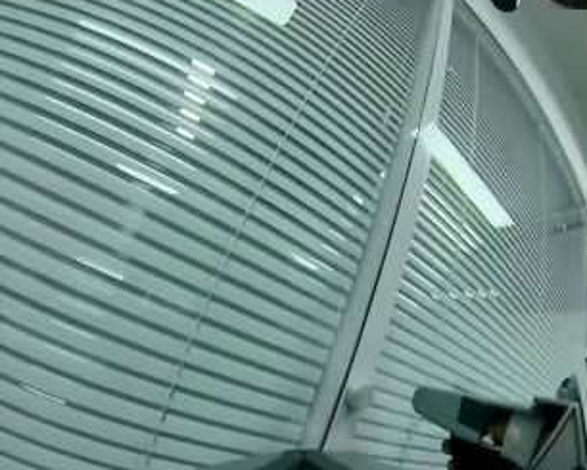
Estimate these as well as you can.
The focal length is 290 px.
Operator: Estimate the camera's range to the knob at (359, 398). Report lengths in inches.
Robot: I'd say 10.2 inches.
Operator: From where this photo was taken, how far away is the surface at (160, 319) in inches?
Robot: The surface at (160, 319) sits about 9.5 inches away.
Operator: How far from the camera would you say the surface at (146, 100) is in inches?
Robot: The camera is 11.3 inches from the surface at (146, 100).
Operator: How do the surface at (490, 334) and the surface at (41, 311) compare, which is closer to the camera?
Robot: The surface at (41, 311) is in front.
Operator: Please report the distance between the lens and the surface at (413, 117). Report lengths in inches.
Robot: I'd say 17.9 inches.
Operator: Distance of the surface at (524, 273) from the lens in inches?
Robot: I'd say 22.8 inches.
